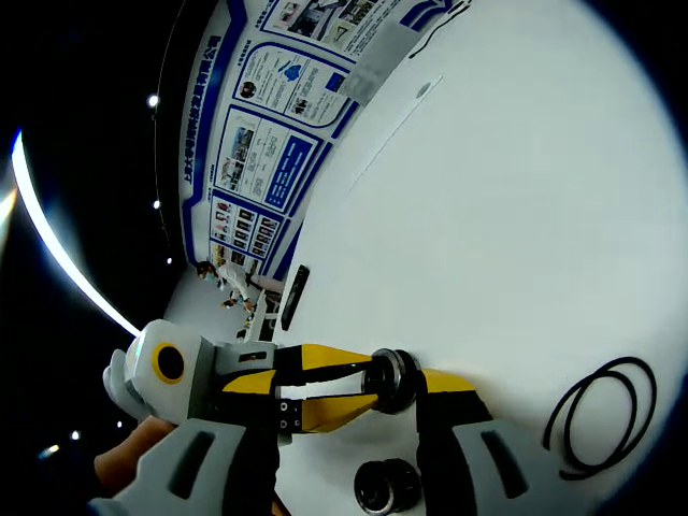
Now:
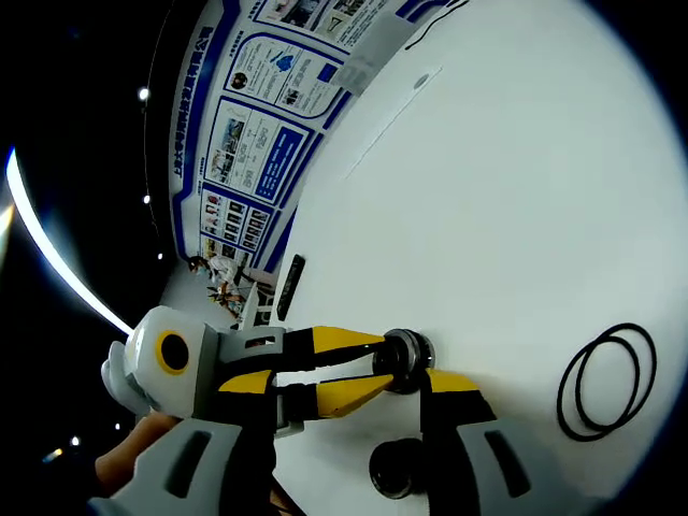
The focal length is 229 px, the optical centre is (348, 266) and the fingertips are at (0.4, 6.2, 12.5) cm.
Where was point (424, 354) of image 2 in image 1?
[410, 373]
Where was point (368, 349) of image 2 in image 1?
[355, 368]
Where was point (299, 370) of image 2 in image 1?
[290, 384]
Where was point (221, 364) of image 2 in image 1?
[216, 376]
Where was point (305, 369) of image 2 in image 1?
[296, 384]
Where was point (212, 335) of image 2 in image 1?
[208, 348]
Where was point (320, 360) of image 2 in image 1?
[309, 376]
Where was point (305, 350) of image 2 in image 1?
[294, 367]
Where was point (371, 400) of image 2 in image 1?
[357, 418]
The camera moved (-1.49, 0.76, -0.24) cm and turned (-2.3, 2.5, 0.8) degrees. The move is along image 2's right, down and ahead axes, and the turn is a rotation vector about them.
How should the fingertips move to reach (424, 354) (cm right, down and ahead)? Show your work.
Same point in image 1: (410, 373)
Lens distortion: small
Corrected for the turn = (410, 373) rotated by (2.3, -2.5, -0.8) degrees = (400, 360)
Shift in x = 400 - 424 = -24 px
Pixels from centre = 400 - 348 = 52 px
Depth = (focal length * move right - pixels from centre * move ahead) / shift = (229 * (-1.49) - 52 * (-0.24)) / (-24) = (-341.21 - (-12.48)) / (-24) = -328.73 / (-24) = 13.7 cm
Right of the camera: about 5.0 cm
Down from the camera: about 5.8 cm
Offset = (right, down, depth) - fingertips = (5.0, 5.8, 13.7) - (0.4, 6.2, 12.5) = (4.6, -0.4, 1.2) cm
Would the fingertips close on that exact spot? maybe
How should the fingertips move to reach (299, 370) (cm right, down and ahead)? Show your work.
Same point in image 1: (290, 384)
Lens distortion: too large to triangulate
Depth by eye: about 14.7 cm
Right of the camera: about -3.5 cm
Down from the camera: about 7.3 cm
Offset = (right, down, depth) - fingertips = (-3.5, 7.3, 14.7) - (0.4, 6.2, 12.5) = (-3.9, 1.1, 2.2) cm
Would the fingertips close on that exact spot? no
